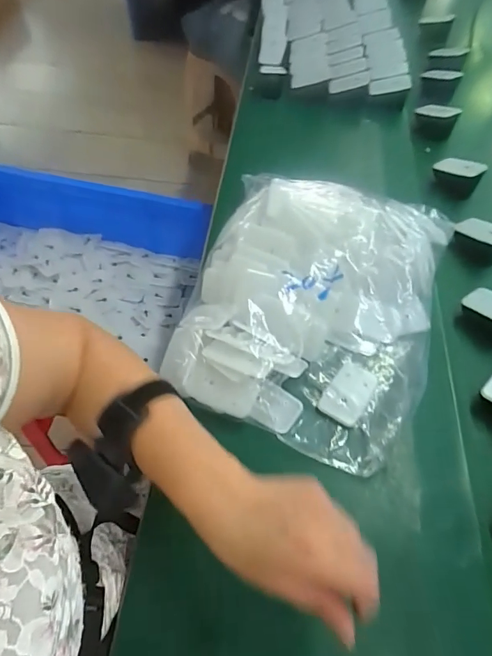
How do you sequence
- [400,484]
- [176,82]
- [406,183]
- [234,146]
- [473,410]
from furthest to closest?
[176,82] > [234,146] > [406,183] > [473,410] > [400,484]

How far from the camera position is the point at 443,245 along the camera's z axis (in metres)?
0.508

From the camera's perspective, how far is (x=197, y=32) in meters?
1.356

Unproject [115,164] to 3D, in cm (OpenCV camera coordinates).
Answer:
(-56.3, -70.3, 187.1)

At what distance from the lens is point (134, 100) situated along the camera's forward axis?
2.026 meters

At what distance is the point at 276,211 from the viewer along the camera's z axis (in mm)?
481

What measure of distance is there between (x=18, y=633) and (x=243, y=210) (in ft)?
1.446

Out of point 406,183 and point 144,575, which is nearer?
point 144,575

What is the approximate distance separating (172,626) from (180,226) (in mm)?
664

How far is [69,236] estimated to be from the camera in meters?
0.836

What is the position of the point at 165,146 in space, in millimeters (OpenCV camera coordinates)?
(-349, -783, 1870)

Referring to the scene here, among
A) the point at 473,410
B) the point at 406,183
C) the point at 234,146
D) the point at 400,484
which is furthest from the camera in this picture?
the point at 234,146

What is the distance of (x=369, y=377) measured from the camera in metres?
0.426

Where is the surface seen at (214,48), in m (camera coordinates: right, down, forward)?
(-0.096, -0.869, 1.364)

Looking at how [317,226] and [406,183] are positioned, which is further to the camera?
[406,183]

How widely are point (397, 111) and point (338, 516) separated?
69.1 centimetres

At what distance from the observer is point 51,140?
6.246ft

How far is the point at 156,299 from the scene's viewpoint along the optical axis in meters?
0.800

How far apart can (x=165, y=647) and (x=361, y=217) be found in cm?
46.3

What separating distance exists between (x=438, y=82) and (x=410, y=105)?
10.3cm

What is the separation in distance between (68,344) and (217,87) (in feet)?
4.774

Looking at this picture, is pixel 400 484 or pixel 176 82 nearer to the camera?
pixel 400 484

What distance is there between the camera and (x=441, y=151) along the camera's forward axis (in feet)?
2.203
